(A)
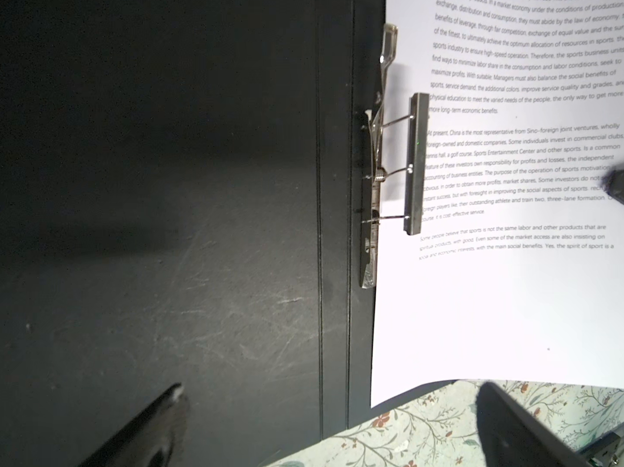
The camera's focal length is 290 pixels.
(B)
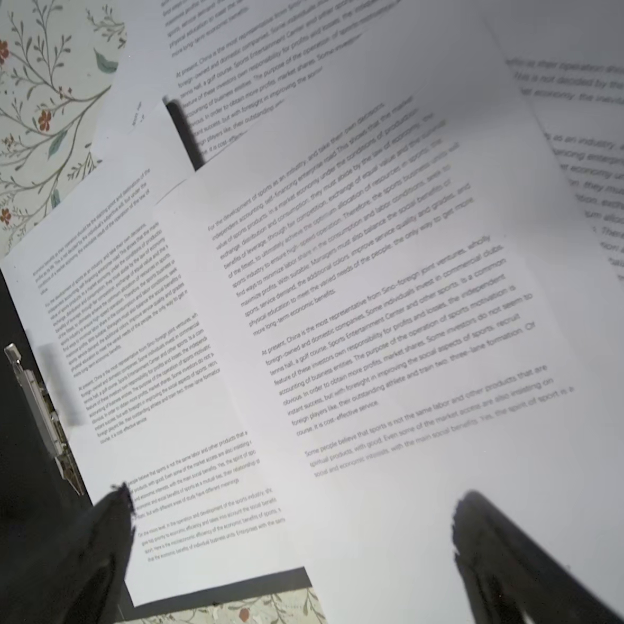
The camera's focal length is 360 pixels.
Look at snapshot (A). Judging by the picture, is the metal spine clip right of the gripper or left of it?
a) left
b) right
b
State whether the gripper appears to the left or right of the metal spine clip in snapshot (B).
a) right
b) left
a
